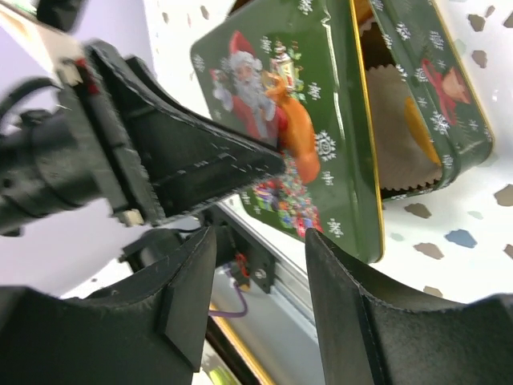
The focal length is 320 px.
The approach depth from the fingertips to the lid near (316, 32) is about 82 mm.
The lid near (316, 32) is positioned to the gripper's right.
